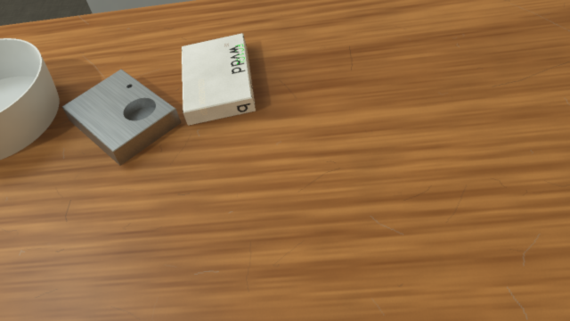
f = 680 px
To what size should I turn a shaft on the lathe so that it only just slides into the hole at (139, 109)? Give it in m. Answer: 0.025 m
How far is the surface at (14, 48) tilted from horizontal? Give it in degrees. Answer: 88 degrees
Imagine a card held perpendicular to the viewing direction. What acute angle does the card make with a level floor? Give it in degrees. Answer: 45 degrees
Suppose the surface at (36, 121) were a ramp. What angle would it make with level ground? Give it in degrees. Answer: 85 degrees
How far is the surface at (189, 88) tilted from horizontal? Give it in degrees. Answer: 0 degrees
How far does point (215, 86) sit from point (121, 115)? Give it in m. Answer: 0.072 m
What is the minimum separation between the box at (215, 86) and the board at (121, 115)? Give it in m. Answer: 0.005 m
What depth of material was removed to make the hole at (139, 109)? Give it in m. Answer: 0.009 m
